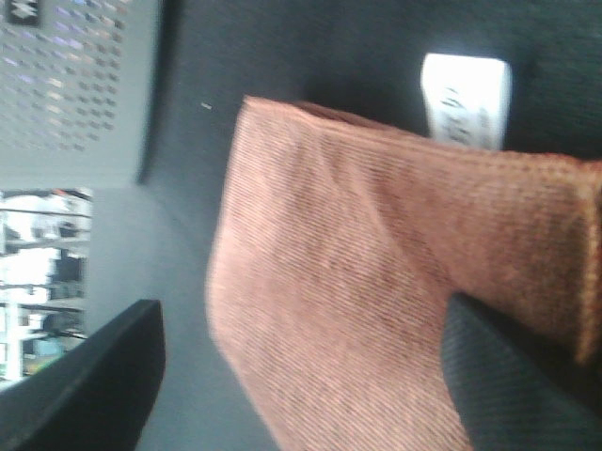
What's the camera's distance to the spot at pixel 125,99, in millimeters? Approximately 327 mm.
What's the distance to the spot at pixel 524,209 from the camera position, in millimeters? Approximately 103 mm.
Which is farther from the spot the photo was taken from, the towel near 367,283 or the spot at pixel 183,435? The spot at pixel 183,435.
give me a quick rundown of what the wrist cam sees A brownish-orange cloth fills much of the view, lying on a dark surface with a small white item just behind it. Two dark, blurry gripper fingers show at the bottom. There's a grey panel with small holes at the top left, and a bright, cluttered background below it.
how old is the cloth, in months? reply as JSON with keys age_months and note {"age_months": null, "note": "can't tell the cloth's age from a photo"}
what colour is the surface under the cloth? It's a dark grey, close to black.
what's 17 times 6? 17 times 6 is 102.
